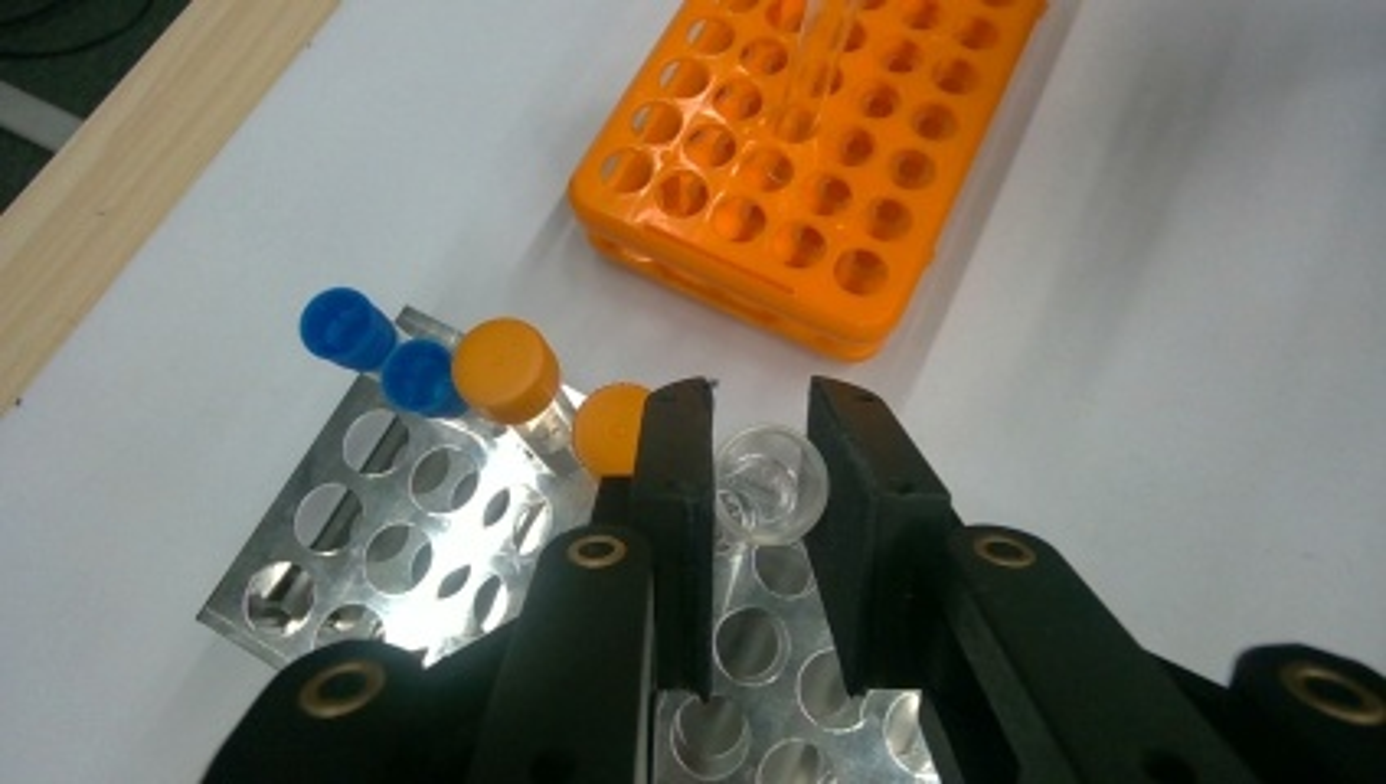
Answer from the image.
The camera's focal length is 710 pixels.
Quick one: is the blue cap @ [344, 328] under 4.2 centimetres wide? Yes or no? Yes
Need depth of the orange rack @ [766, 178] from the camera. Tell me briefly. Somewhere near 25.5 centimetres.
